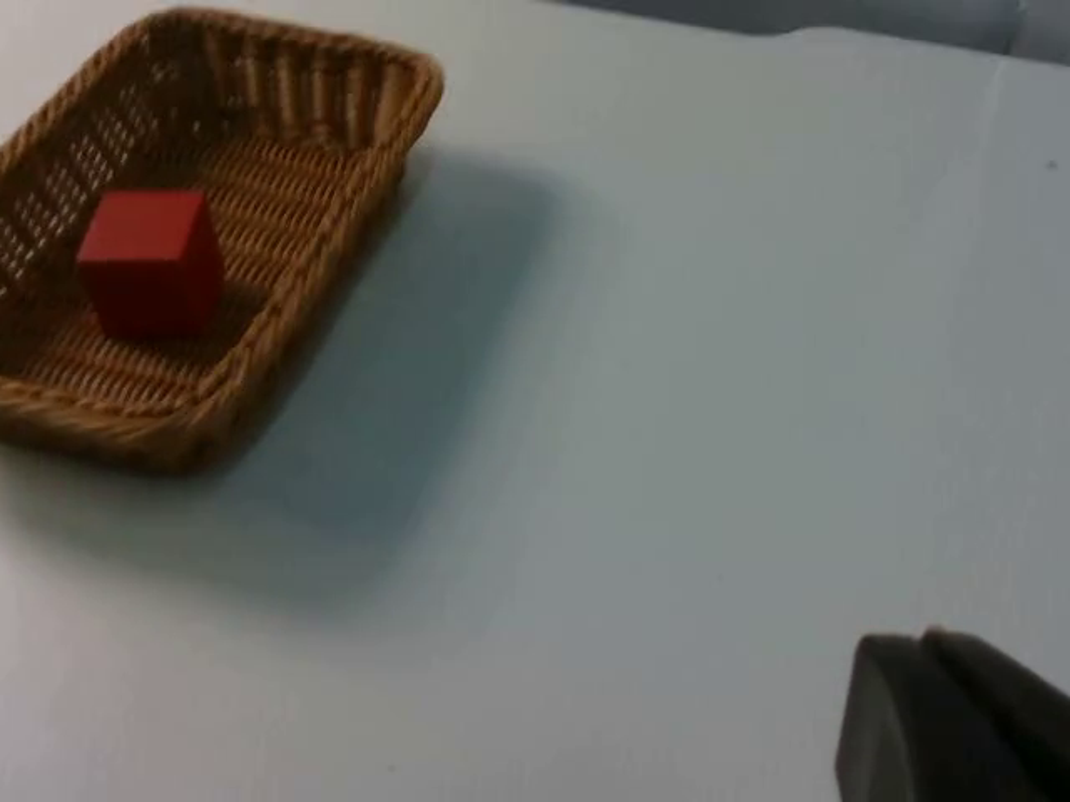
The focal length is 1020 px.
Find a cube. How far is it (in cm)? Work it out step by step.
Position in the image: (151, 263)
Endpoints: (150, 191), (150, 336)
Size in pixels = 336 - 191 = 145 px
Physical size ≈ 7.3 cm
Depth = focal length × physical size / size in pixels = 1020 × 7.3 / 145 = 51.4 cm
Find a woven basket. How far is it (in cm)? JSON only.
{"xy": [295, 124], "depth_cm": 62.3}
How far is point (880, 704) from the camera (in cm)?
10.8
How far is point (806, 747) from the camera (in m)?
0.391
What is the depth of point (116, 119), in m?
0.591
